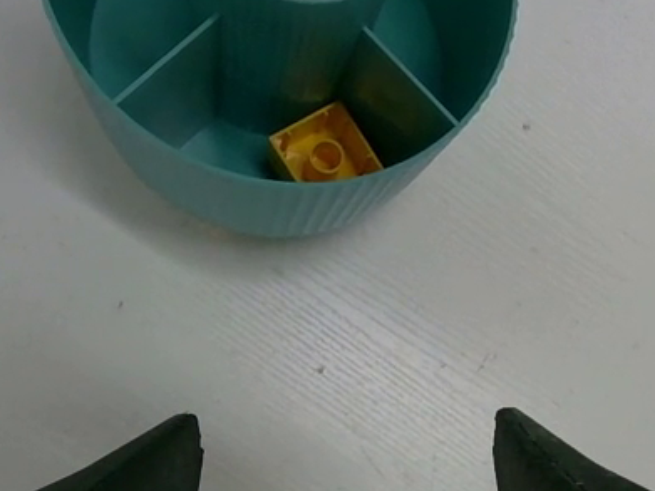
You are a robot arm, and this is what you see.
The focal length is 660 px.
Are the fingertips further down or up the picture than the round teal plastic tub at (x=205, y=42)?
The fingertips are further down in the picture.

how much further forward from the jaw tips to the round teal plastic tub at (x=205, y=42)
In the pointing direction, the distance still to close between the jaws and the round teal plastic tub at (x=205, y=42) is 11.5 centimeters.

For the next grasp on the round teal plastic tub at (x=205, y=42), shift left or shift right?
Compared with the jaws, the round teal plastic tub at (x=205, y=42) is off to the left.

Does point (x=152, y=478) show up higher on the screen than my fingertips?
No.

